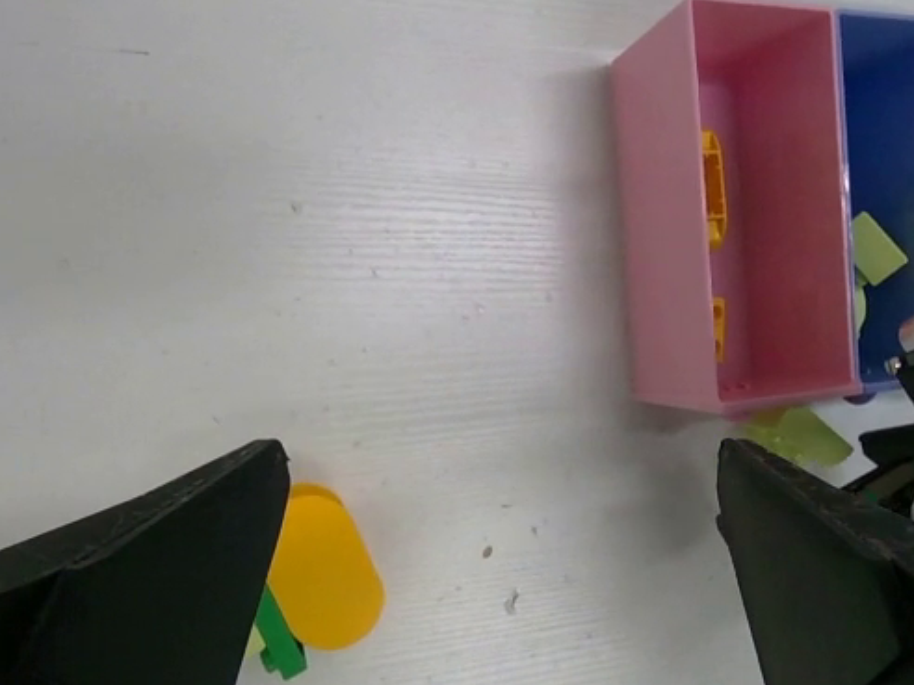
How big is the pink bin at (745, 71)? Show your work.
Actual span ≈ 16.8 cm
Edges: (721, 0), (748, 412)
Span in pixels = √((748 - 721)² + (412 - 0)²) = 413 px
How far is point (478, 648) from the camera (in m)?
0.336
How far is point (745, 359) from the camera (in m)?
0.378
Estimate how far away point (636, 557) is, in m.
0.364
